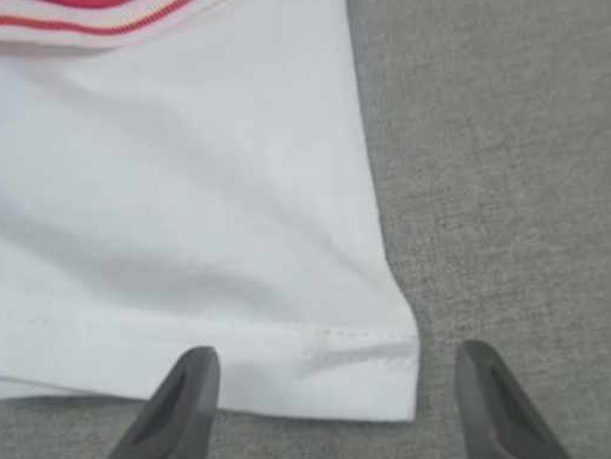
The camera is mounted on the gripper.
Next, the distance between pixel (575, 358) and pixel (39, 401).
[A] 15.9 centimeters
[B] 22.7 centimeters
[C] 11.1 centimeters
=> [C] 11.1 centimeters
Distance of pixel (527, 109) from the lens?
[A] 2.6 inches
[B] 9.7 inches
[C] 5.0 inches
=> [C] 5.0 inches
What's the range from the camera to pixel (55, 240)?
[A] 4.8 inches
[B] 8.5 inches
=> [A] 4.8 inches
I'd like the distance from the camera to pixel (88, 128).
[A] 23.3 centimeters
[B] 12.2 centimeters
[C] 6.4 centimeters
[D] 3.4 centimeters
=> [B] 12.2 centimeters
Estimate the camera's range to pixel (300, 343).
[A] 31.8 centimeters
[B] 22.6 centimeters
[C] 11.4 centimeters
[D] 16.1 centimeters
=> [C] 11.4 centimeters
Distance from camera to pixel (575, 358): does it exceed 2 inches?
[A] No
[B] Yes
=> [B] Yes
